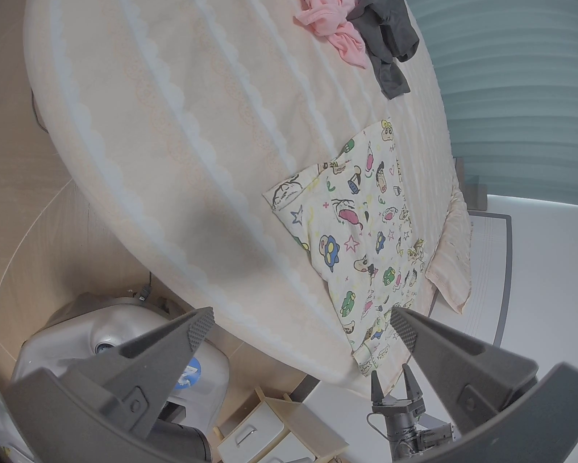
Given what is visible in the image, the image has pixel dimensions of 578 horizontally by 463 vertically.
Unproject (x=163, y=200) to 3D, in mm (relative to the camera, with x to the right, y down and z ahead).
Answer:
(-106, -25, 143)

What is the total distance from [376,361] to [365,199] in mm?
438

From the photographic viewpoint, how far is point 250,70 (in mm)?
162

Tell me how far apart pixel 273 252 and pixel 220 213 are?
7.4cm

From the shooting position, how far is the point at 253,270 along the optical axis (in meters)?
0.204

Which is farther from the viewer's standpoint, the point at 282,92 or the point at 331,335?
the point at 331,335

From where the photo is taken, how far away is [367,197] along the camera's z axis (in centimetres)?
31.4

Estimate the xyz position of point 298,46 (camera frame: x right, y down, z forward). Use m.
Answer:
(0.009, -0.250, 0.187)

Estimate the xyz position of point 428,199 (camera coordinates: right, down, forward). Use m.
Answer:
(0.504, -0.113, 0.572)

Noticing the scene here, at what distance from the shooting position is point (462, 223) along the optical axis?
0.832m

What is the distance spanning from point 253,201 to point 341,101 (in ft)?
0.707

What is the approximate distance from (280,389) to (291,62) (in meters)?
1.343

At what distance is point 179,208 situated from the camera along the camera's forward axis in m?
0.152

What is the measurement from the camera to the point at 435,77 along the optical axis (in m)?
0.671

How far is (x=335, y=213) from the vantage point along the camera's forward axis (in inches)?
9.87

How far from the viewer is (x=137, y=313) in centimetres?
29.7

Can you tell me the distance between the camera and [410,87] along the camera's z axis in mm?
414

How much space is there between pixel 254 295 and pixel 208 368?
0.332 meters

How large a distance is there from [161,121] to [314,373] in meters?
0.452

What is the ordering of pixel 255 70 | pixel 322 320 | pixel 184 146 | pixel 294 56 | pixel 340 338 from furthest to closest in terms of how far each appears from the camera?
1. pixel 340 338
2. pixel 322 320
3. pixel 294 56
4. pixel 255 70
5. pixel 184 146

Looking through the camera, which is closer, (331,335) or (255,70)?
(255,70)

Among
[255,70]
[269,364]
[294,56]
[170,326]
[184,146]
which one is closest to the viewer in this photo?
[170,326]

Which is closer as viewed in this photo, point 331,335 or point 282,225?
point 282,225
